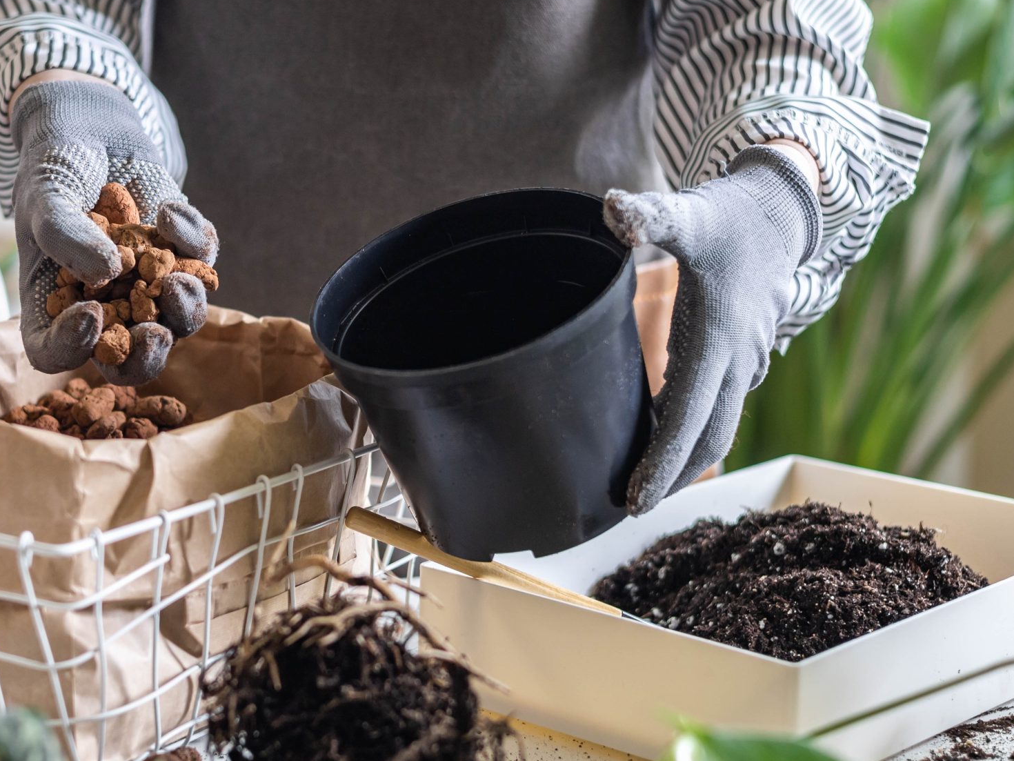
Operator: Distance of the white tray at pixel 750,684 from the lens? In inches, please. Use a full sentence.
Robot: Measured from the camera, the white tray at pixel 750,684 is 29.9 in away.
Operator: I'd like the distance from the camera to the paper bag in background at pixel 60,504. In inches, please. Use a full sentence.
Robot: The paper bag in background at pixel 60,504 appears at a camera distance of 29.9 in.
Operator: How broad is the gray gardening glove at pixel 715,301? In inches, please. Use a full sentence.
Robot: Measured across, the gray gardening glove at pixel 715,301 comes to 3.6 in.
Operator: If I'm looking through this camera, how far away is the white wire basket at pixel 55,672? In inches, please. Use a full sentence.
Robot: Seen from the camera, the white wire basket at pixel 55,672 lies at a depth of 30.3 in.
